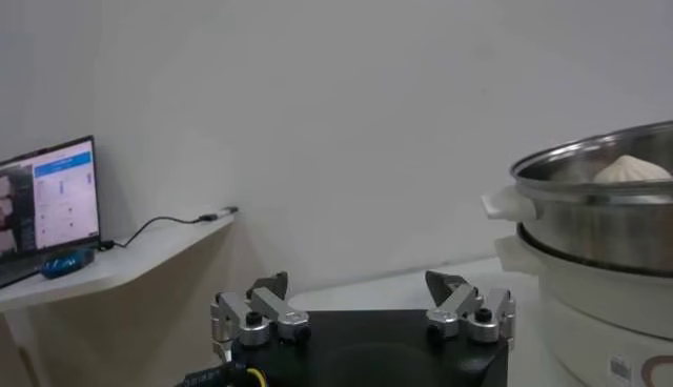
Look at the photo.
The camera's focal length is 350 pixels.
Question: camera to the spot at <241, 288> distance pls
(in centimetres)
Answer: 79.1 cm

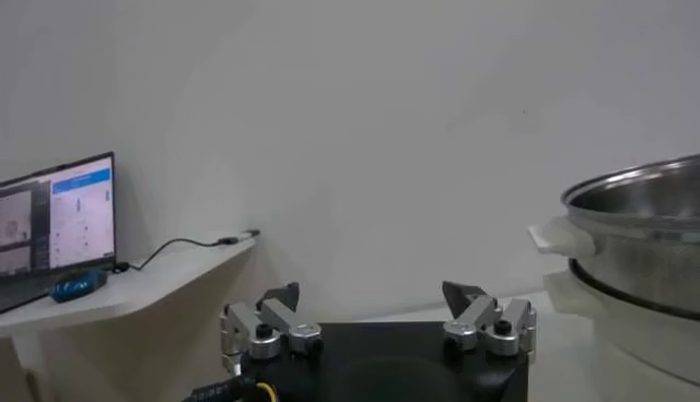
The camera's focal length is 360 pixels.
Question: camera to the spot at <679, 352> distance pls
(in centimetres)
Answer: 26.1 cm

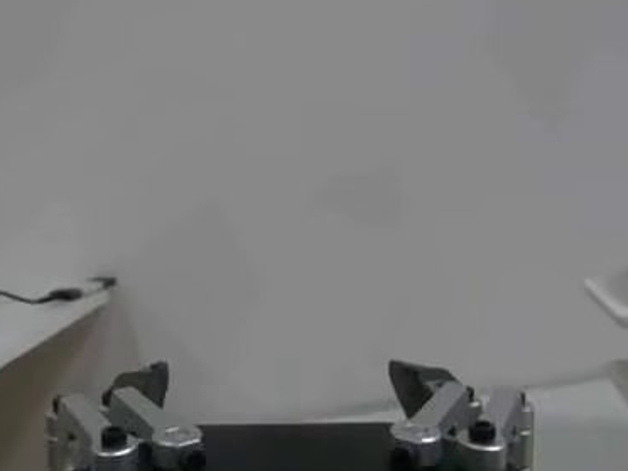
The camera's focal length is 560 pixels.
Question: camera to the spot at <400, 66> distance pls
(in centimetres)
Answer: 63.1 cm

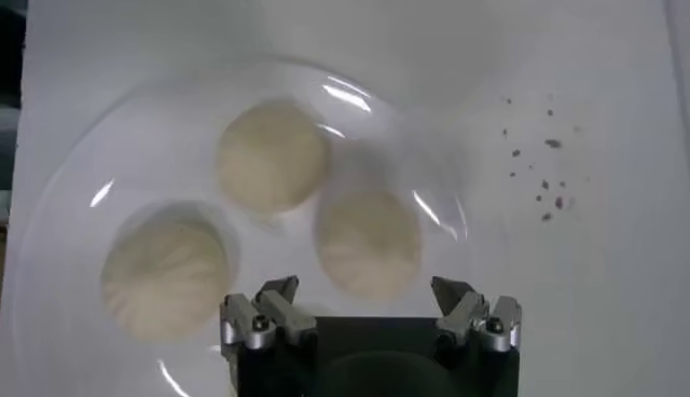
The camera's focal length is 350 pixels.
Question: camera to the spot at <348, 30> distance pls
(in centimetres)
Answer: 29.9 cm

